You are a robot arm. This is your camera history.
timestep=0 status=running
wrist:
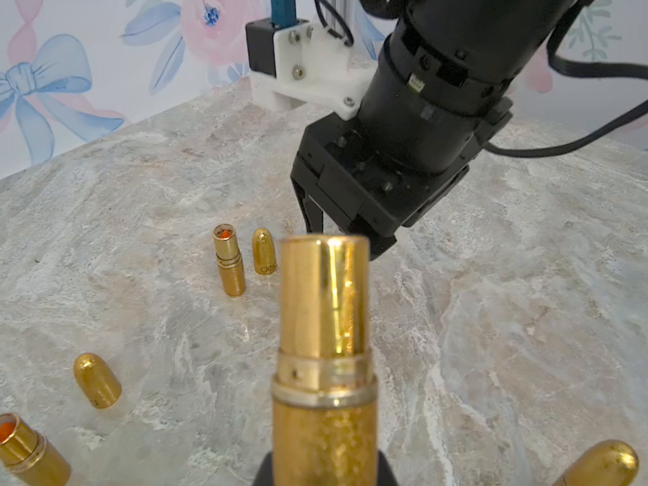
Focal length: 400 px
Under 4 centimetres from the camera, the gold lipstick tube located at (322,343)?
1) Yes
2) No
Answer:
2
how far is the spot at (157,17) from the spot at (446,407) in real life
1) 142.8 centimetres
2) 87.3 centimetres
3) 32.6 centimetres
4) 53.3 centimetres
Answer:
4
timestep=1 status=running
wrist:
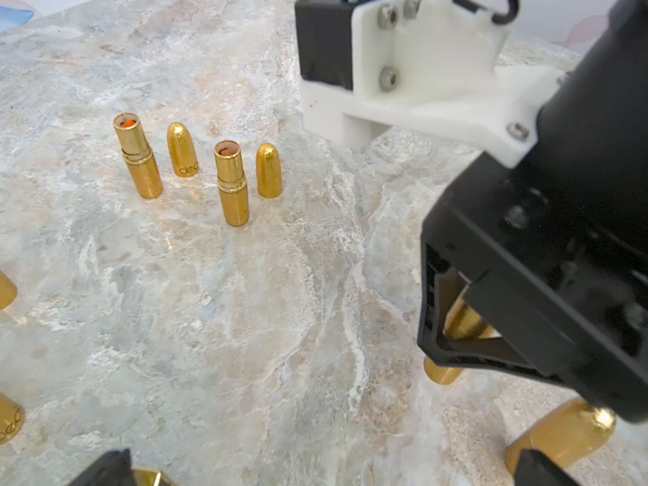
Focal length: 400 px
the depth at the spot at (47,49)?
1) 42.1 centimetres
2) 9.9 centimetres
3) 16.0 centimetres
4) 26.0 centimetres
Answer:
1
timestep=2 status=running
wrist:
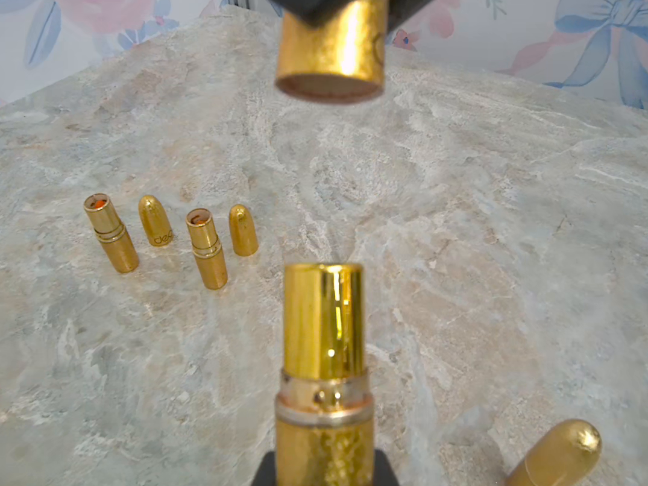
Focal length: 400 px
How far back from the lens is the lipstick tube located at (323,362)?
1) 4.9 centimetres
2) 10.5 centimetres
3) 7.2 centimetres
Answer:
3
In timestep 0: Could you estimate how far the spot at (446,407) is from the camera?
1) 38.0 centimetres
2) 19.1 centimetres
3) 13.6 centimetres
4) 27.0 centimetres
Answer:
4
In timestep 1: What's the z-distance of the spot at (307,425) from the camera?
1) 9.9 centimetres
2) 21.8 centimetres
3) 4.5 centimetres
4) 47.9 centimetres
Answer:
2
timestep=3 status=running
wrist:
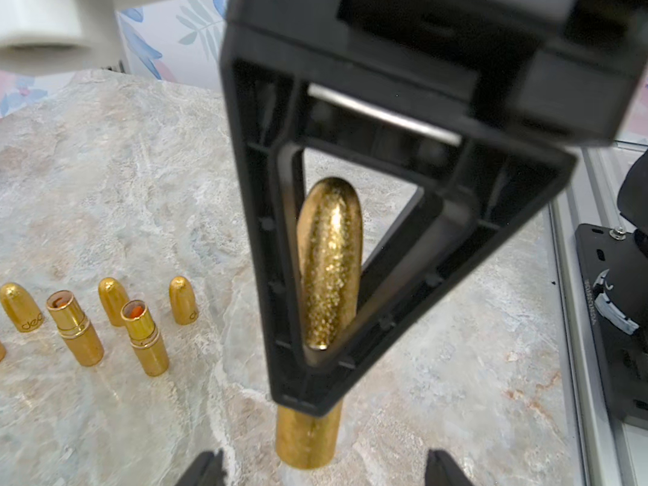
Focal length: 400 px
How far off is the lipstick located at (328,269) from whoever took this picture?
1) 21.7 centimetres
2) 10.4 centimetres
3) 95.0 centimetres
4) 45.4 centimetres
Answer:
2
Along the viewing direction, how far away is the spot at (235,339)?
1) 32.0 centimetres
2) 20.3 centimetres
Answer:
1
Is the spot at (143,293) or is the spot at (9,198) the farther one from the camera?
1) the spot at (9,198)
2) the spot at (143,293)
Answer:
1
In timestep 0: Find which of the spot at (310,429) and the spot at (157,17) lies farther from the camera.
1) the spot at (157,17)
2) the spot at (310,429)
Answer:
1
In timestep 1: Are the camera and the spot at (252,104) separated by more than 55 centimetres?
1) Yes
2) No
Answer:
2
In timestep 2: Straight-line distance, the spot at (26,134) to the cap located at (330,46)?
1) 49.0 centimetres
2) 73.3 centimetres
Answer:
1
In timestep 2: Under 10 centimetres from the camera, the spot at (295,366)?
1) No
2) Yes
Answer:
2
